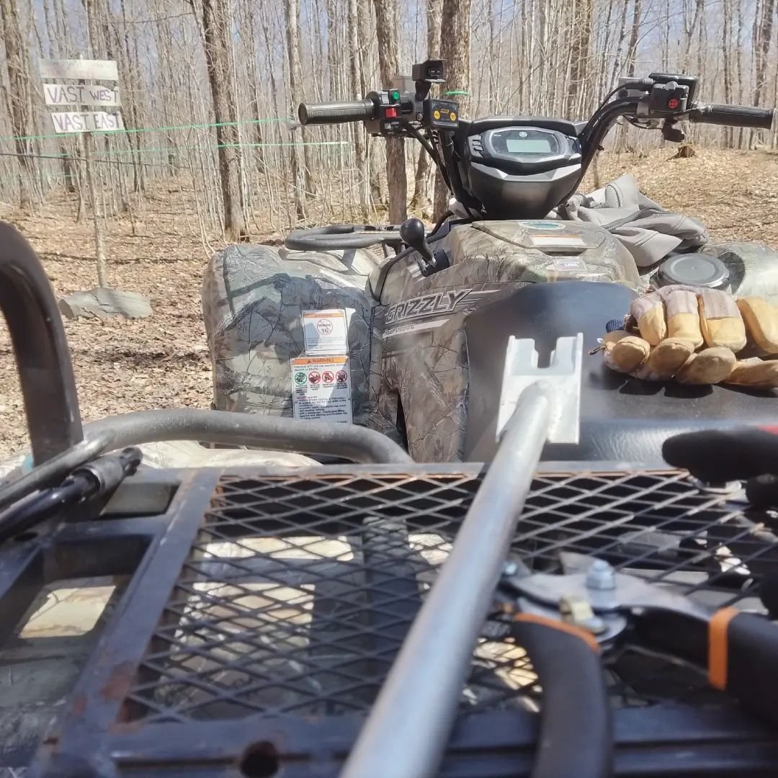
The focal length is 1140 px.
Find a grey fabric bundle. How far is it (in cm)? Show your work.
Location: (635, 220)
Edges: (572, 197), (701, 245)
Size in pixels = √((701 − 572)² + (245 − 197)²) = 138 px
Actual size ≈ 24.2 cm
Distance from the camera = focal length × actual size ÷ size in pixels = 1140 × 24.2 ÷ 138 = 199.9 cm
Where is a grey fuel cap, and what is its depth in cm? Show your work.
Location: (694, 271)
Edges: (659, 269), (728, 272)
Size in pixels = √((728 − 659)² + (272 − 269)²) = 69 px
Actual size ≈ 10.6 cm
Distance from the camera = focal length × actual size ÷ size in pixels = 1140 × 10.6 ÷ 69 = 175.1 cm
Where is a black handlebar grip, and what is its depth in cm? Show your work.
Location: (336, 112)
Edges: (297, 114), (375, 109)
Size in pixels = √((375 − 297)² + (114 − 109)²) = 78 px
Actual size ≈ 12.2 cm
Distance from the camera = focal length × actual size ÷ size in pixels = 1140 × 12.2 ÷ 78 = 178.3 cm
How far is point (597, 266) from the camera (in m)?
1.503
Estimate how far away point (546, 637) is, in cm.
87.3
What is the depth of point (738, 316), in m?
1.263
